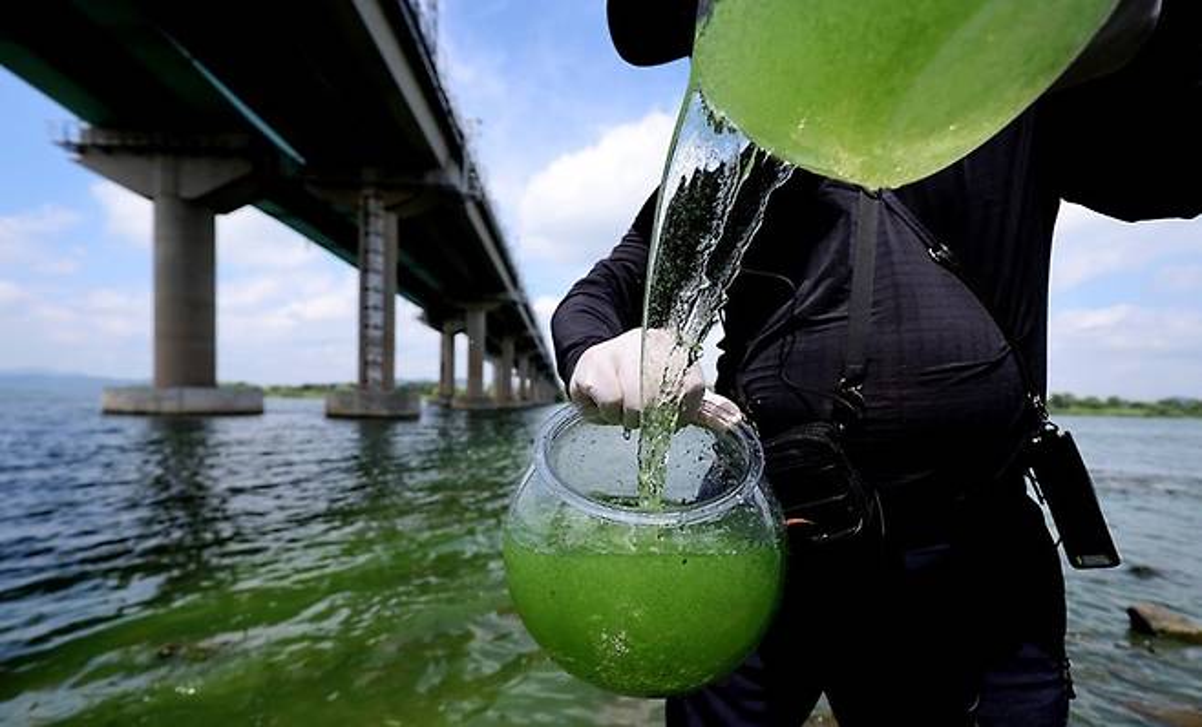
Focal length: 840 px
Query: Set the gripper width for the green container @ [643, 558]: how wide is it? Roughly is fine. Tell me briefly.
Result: That'd be about 0.22 metres.
